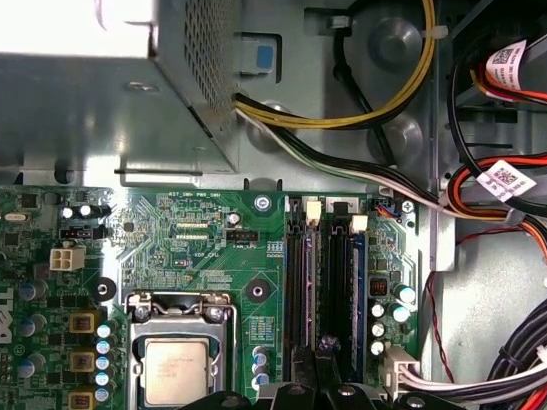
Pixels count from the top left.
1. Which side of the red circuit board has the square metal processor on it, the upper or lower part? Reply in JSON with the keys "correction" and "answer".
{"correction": "The circuit board is green, not red.", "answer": "lower part"}
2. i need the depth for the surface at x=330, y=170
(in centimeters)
Approximately 19.7 cm
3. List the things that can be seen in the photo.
A green motherboard, a processor in its socket, memory slots, capacitors, a metal box, coloured cables, white labels and a dark gripper.
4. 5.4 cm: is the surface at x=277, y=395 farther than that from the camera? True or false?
True
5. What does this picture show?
It shows the inside of an open computer case, with a circuit board, a metal box and bundles of cables, and part of a dark gripper at the bottom edge.
